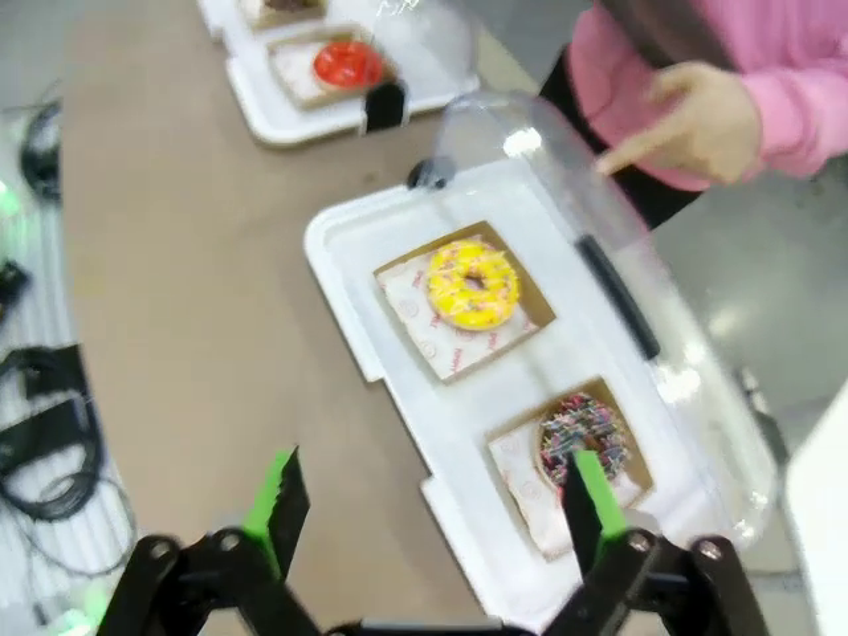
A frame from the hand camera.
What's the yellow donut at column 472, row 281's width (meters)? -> about 0.092 m
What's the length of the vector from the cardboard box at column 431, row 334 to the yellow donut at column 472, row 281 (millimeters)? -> about 72 mm
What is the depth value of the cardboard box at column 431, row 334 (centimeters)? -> about 46.4 cm
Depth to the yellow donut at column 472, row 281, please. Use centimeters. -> about 48.7 cm
